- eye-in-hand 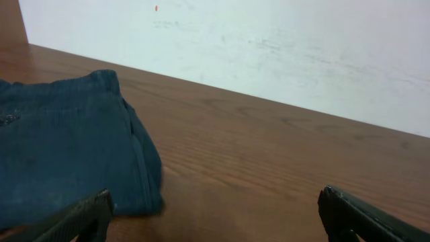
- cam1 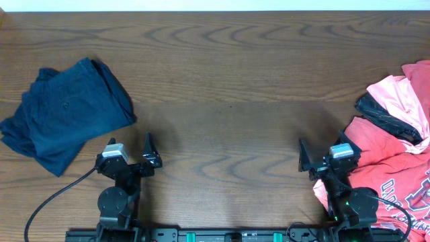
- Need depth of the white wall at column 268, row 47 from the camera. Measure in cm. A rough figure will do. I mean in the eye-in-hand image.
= 55
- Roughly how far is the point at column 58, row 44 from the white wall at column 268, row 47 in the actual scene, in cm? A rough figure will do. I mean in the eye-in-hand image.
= 56
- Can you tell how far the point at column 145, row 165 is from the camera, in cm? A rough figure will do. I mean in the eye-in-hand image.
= 26
